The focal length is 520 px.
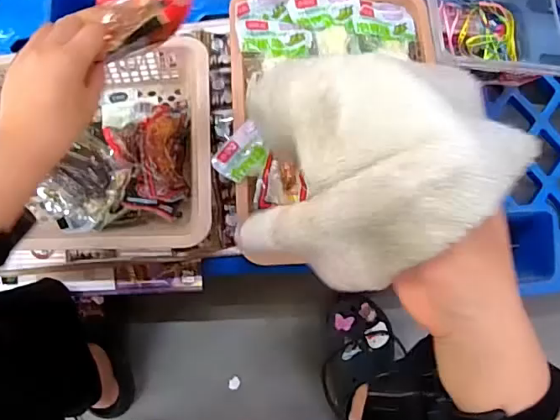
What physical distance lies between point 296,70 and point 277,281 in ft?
1.767

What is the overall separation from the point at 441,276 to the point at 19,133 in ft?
0.889

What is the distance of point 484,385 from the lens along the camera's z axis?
0.782ft

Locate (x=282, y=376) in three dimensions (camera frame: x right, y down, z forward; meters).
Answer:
(0.007, 0.261, 0.782)

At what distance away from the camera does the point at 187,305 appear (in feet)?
2.707

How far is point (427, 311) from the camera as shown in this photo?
250mm

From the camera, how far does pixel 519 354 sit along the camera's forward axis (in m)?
0.231

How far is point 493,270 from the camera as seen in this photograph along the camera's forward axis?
8.56 inches

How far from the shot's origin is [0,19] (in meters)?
0.678

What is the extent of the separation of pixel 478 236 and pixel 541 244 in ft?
1.853

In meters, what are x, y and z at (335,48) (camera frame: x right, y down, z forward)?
(0.069, -0.194, 0.601)

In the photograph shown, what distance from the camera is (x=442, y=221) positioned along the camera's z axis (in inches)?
7.77

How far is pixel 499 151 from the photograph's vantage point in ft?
0.632

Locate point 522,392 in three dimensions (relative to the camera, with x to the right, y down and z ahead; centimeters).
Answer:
(12.9, 9.4, 23.7)

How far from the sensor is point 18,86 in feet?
1.044
